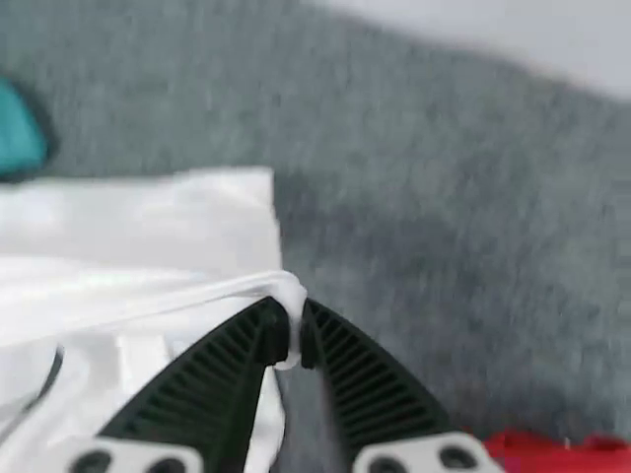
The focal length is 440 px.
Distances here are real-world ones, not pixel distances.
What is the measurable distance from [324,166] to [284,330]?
13.9cm

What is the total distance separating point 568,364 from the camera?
0.252m

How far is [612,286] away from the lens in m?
0.263

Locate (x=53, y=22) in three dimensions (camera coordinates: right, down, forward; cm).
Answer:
(-14.3, -11.3, 23.4)

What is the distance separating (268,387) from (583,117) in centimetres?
24.7

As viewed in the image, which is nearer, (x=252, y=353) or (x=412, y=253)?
(x=252, y=353)

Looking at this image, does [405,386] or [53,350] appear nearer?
[405,386]

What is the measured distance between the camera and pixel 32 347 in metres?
0.195

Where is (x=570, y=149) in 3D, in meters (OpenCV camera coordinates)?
(0.150, -0.054, 0.272)

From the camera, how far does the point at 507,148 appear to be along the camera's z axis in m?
0.265

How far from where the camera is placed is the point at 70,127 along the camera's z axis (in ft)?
0.741

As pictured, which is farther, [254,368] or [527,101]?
[527,101]

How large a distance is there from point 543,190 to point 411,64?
0.108 meters

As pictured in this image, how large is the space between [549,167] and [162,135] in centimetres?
22.3

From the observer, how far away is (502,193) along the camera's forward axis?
260mm

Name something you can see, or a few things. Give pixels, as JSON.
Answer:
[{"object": "white shirt", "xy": [147, 245]}]

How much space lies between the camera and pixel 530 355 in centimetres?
24.9

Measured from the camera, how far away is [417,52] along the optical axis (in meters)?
0.266
